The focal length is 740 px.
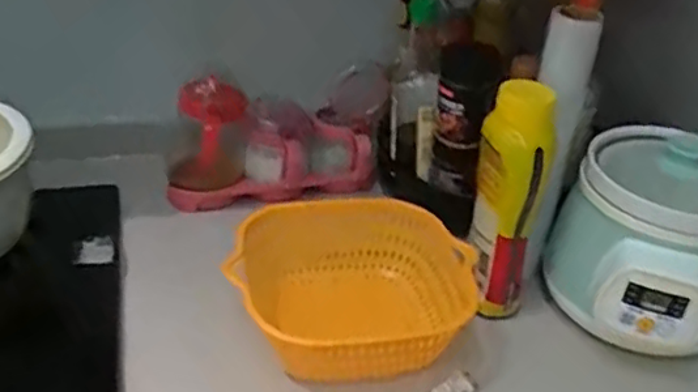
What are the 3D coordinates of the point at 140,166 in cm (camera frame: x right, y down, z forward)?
(-31.1, -4.4, 110.3)

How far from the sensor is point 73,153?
1022 millimetres

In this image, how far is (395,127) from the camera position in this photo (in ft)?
3.059

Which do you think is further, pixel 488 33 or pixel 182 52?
pixel 182 52

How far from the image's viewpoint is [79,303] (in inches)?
30.54

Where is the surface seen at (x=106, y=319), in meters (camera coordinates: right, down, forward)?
(-0.258, 0.131, 0.788)

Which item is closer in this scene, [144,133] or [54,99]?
[54,99]

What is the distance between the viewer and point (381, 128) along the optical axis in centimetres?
96.8

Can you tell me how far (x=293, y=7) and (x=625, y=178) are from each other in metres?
0.725

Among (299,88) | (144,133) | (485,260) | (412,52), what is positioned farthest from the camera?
(299,88)

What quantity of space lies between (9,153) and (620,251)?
58.0 cm

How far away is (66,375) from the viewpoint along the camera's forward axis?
2.534 feet

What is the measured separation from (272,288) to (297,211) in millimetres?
89

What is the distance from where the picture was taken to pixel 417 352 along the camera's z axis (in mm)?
679

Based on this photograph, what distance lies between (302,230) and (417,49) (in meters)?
0.267

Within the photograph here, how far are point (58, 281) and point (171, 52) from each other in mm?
481

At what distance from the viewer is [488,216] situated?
0.763 metres

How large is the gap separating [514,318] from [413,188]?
231mm

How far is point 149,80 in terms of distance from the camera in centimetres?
112.0

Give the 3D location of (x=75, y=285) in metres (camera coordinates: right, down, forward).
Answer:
(-0.293, 0.096, 0.792)

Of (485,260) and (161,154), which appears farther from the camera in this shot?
(161,154)

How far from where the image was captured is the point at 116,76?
41.12 inches

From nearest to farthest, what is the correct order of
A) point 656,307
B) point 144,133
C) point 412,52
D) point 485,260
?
1. point 656,307
2. point 485,260
3. point 412,52
4. point 144,133
